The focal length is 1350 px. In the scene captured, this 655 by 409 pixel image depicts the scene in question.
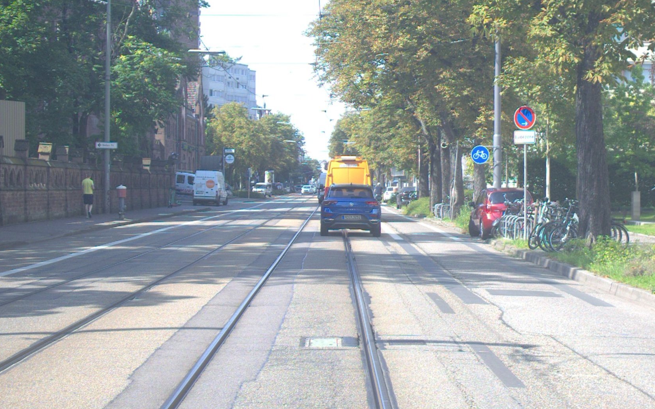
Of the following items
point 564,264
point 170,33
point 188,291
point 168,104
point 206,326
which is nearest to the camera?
point 206,326

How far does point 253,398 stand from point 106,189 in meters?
46.1

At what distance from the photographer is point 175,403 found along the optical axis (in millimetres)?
9597

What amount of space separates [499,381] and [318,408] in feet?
7.23

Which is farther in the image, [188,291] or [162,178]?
[162,178]

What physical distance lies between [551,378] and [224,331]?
4228 mm

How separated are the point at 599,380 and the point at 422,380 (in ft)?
4.90

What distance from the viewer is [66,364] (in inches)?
452

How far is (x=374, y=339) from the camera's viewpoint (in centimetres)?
1374

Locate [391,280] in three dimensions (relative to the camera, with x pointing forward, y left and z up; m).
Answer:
(21.87, -1.04, -1.22)

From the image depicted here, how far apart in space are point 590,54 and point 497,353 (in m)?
15.0

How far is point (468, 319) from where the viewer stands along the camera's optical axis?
51.5 ft

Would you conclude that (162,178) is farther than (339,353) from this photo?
Yes

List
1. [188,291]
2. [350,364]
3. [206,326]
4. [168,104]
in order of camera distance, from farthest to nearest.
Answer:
[168,104] > [188,291] > [206,326] > [350,364]

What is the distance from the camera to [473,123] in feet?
170

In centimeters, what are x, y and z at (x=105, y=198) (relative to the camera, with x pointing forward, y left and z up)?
(5509, 903, 26)

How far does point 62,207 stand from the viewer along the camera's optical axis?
165 feet

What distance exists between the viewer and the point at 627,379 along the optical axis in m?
11.2

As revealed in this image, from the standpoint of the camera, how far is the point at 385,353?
12672 millimetres

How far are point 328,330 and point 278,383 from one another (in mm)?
3884

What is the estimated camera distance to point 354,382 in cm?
1063

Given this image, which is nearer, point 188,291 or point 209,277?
point 188,291

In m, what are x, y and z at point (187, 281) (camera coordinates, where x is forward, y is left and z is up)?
(21.03, 2.19, -1.19)
